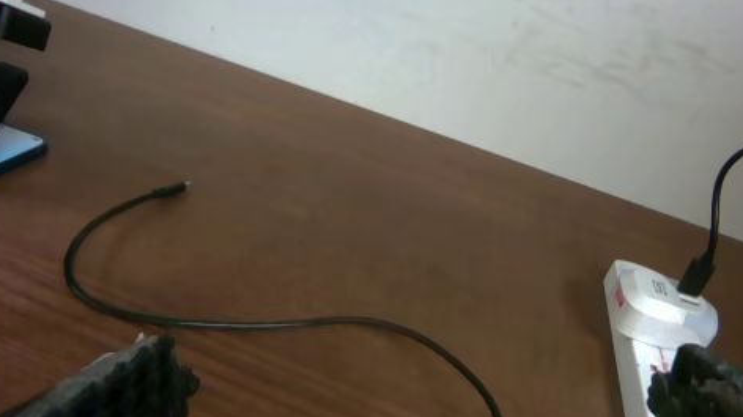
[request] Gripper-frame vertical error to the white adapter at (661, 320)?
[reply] 0.161 m down
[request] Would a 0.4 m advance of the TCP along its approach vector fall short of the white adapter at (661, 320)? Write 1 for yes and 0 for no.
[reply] 0
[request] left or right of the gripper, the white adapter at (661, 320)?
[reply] right
